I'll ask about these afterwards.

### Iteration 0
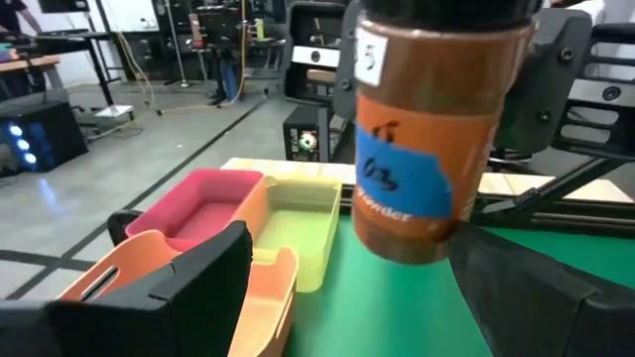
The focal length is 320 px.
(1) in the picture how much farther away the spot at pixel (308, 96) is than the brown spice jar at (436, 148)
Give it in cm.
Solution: 10.6
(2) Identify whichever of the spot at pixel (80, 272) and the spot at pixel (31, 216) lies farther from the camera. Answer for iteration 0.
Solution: spot at pixel (31, 216)

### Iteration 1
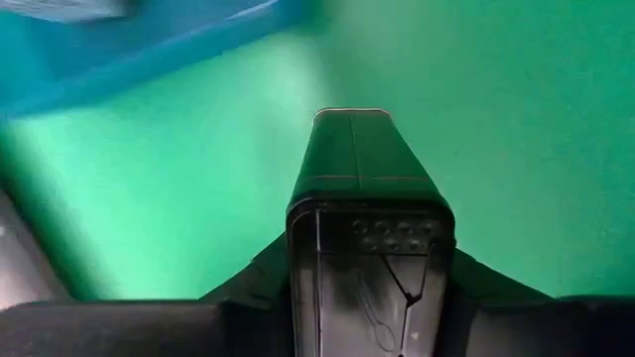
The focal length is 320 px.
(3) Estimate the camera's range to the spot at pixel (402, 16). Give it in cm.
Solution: 16.4

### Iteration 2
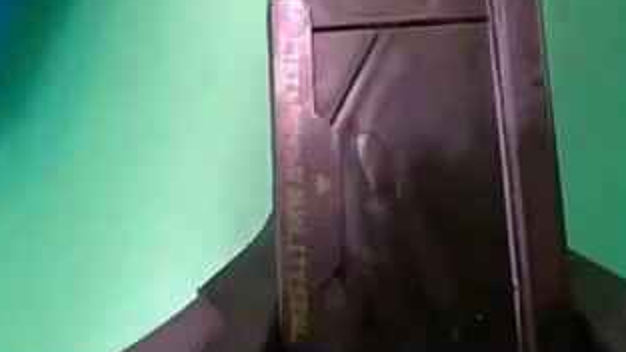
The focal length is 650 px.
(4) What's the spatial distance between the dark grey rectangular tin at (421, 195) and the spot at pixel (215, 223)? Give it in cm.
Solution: 16.5
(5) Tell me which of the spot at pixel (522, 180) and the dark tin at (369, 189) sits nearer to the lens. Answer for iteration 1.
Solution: dark tin at (369, 189)
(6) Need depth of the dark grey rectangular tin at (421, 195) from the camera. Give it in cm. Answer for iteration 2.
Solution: 6.7
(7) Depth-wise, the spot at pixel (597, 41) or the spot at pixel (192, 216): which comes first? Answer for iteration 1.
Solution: spot at pixel (597, 41)
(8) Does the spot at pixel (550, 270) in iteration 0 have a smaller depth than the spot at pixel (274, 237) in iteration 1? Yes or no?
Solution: Yes.
